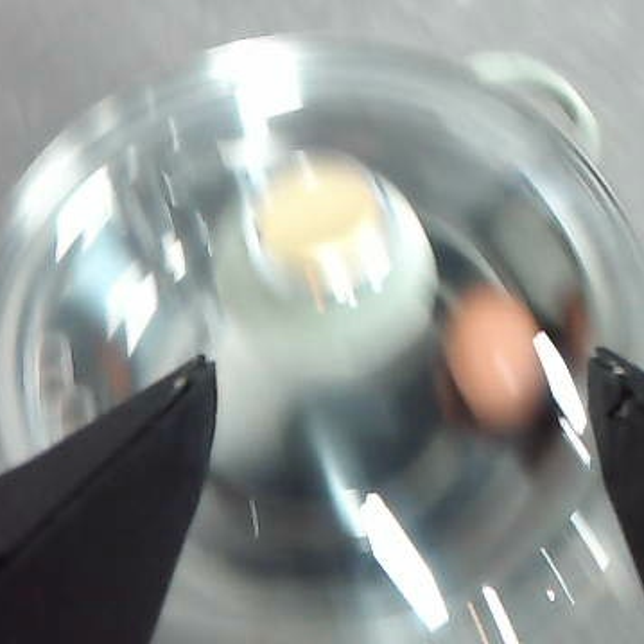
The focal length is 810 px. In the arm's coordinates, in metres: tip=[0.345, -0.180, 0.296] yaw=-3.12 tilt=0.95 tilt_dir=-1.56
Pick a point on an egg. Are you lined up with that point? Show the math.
Egg: pixel (494, 366)
Going straight down, the gripper lands at: (393, 623)
Offset right in the picture ≈ 0.041 m
Offset up in the picture ≈ 0.084 m
Picture right, in the arm's axes = (cos(yaw), sin(yaw)) = (cos(-3.12), sin(-3.12)) = (-1.000, -0.022)
Picture up, in the arm's axes = (-sin(yaw), cos(yaw)) = (0.022, -1.000)
Move = offset right × picture right + offset up × picture up = 0.041 × (-1.000, -0.022) + 0.084 × (0.022, -1.000) = (-0.039, -0.085) m
Goal = tip + move = (0.345, -0.180) + (-0.039, -0.085) = (0.306, -0.265) m
Length of the move = √((-0.039)² + (-0.085)²) = 0.094 m
Lined up (within 0.02 m)? 0.094 ≥ 0.02, so no
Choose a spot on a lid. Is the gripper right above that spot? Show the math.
Lid: pixel (395, 257)
Going straight down, the gripper lands at: (393, 623)
Offset right in the picture ≈ 0.000 m
Offset up in the picture ≈ 0.082 m
Picture right, in the arm's axes = (cos(yaw), sin(yaw)) = (cos(-3.12), sin(-3.12)) = (-1.000, -0.022)
Picture up, in the arm's axes = (-sin(yaw), cos(yaw)) = (0.022, -1.000)
Move = offset right × picture right + offset up × picture up = 0.000 × (-1.000, -0.022) + 0.082 × (0.022, -1.000) = (0.002, -0.082) m
Goal = tip + move = (0.345, -0.180) + (0.002, -0.082) = (0.347, -0.262) m
Length of the move = √(0.002² + (-0.082)²) = 0.082 m
Lined up (within 0.02 m)? 0.082 ≥ 0.02, so no
